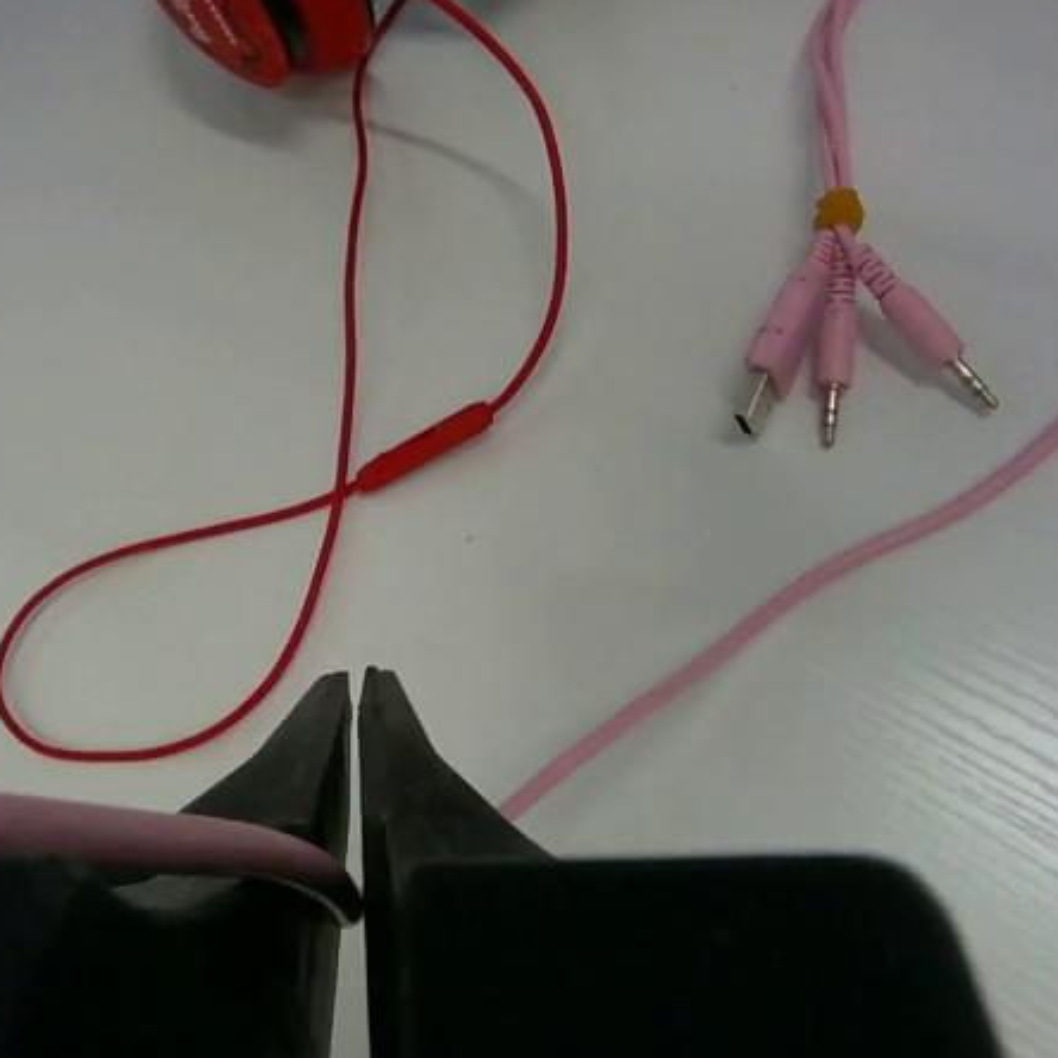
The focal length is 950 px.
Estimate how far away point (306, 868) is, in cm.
8.3
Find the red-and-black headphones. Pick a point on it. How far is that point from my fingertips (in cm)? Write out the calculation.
Where the fingertips would meet: pixel (357, 696), depth ≈ 14.9 cm
Red-and-black headphones: pixel (268, 41), depth ≈ 28.6 cm
Forward = object depth - fingertip depth = 28.6 - 14.9 = 13.7 cm
Right of the fingertips ≈ -3.2 cm
Down from the fingertips ≈ -18.2 cm
Distance = √(forward² + right² + down²) = √(13.7² + (-3.2)² + (-18.2)²) = 23.0 cm
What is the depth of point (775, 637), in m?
0.210
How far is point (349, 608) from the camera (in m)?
0.255
